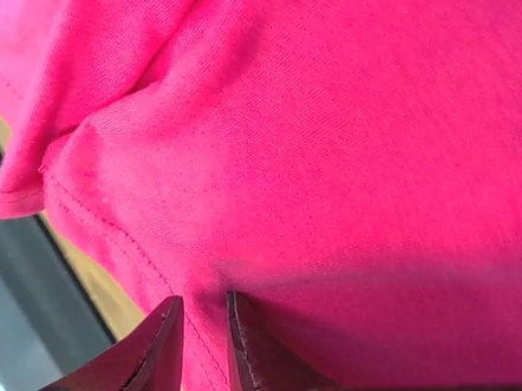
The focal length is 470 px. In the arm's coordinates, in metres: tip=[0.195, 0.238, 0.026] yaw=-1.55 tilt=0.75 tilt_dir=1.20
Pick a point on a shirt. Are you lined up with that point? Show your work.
Shirt: at (372, 135)
Spot straight below the gripper: (204, 303)
Error right in the image ≈ 0.041 m
Error up in the image ≈ 0.064 m
Image right, in the arm's axes = (cos(yaw), sin(yaw)) = (cos(-1.55), sin(-1.55)) = (0.021, -1.000)
Image up, in the arm's axes = (-sin(yaw), cos(yaw)) = (1.000, 0.021)
Move = error right * image right + error up * image up = 0.041 * (0.021, -1.000) + 0.064 * (1.000, 0.021) = (0.065, -0.040) m
Target = tip + move = (0.195, 0.238) + (0.065, -0.040) = (0.260, 0.198) m
Distance to move = sqrt(0.065^2 + (-0.040)^2) = 0.076 m
Lined up (within 0.02 m)? 0.076 >= 0.02, so no
